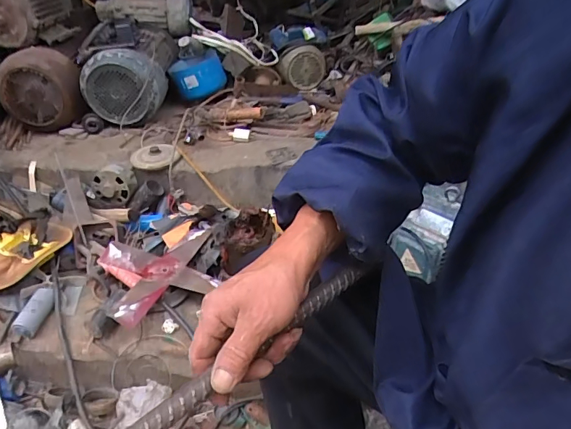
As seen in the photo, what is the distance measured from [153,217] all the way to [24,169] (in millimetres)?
463

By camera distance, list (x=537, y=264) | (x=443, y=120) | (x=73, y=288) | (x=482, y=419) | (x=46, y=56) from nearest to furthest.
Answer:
(x=537, y=264), (x=482, y=419), (x=443, y=120), (x=73, y=288), (x=46, y=56)

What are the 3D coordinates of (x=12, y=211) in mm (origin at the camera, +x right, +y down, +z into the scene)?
(-793, -9, 1289)

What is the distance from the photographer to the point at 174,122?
4.915 feet

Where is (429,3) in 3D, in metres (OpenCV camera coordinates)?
(0.560, -0.823, 1.728)

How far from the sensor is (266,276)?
36.9cm

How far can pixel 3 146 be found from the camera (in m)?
1.548

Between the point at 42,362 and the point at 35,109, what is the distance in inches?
37.43

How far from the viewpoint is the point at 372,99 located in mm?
463

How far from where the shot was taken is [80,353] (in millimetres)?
978

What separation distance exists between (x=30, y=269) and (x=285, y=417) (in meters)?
0.695

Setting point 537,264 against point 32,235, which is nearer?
point 537,264

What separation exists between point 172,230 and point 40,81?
806 mm

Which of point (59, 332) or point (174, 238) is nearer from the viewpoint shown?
point (59, 332)

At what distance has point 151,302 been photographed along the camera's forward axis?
97.4cm

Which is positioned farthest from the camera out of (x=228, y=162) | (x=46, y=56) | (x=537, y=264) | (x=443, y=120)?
(x=46, y=56)

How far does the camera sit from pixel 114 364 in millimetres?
964

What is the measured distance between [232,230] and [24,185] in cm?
77.3

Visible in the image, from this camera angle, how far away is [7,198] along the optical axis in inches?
52.75

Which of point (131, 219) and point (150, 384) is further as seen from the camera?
point (131, 219)

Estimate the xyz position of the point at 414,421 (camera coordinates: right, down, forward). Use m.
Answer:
(0.131, 0.211, 0.452)

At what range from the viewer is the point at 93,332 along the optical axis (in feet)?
3.203

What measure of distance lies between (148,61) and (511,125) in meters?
1.429
